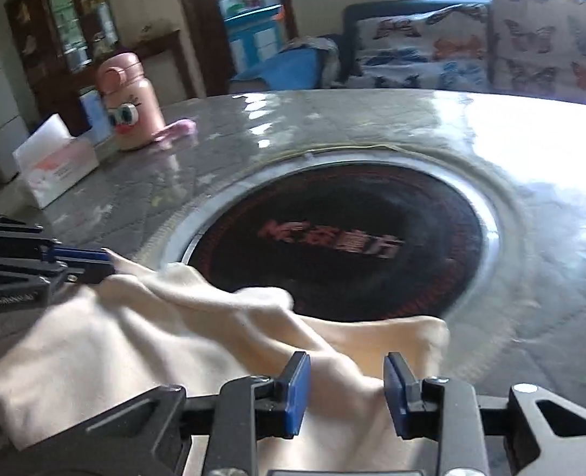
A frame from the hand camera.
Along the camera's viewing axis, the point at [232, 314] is 0.205 m out.
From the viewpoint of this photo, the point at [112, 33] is 2.894 m away.
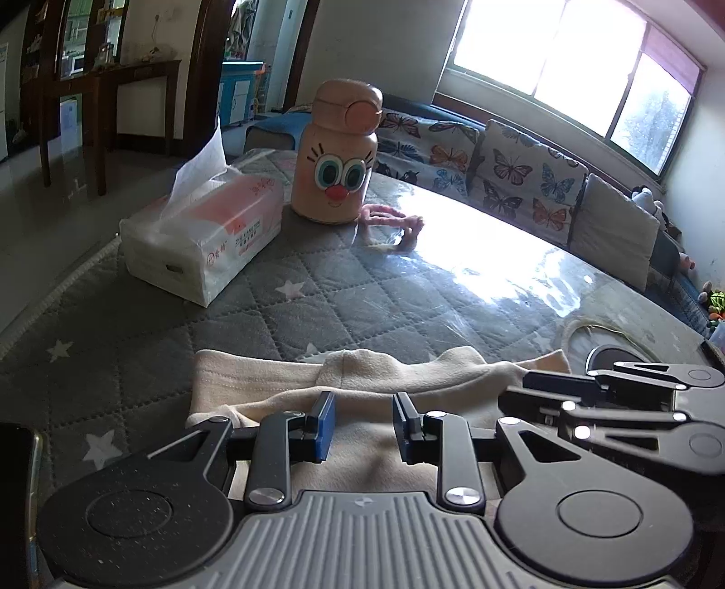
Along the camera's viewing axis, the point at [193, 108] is 1.838 m out.
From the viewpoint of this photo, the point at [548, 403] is 0.159 m away.
